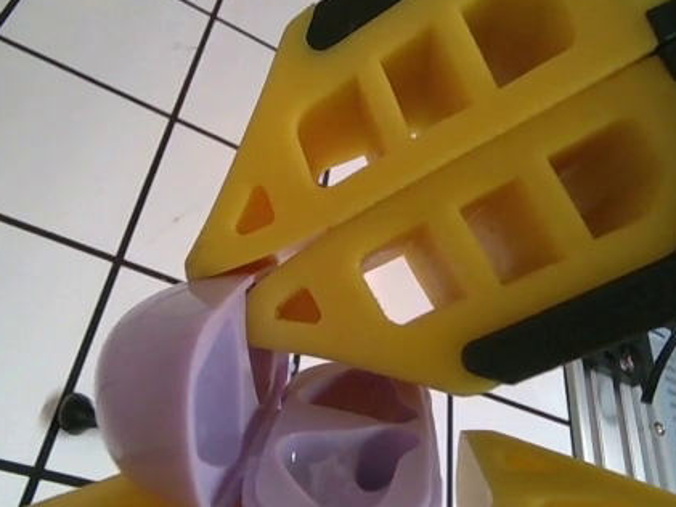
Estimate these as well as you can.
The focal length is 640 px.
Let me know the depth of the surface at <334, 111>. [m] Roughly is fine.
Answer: It's about 0.08 meters away.
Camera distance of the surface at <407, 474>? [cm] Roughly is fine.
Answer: I'd say 7 centimeters.
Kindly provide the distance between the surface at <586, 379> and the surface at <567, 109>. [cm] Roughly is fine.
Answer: 41 centimeters
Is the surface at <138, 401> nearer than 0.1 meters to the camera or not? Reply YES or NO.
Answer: YES
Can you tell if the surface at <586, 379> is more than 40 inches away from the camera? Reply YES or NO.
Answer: NO
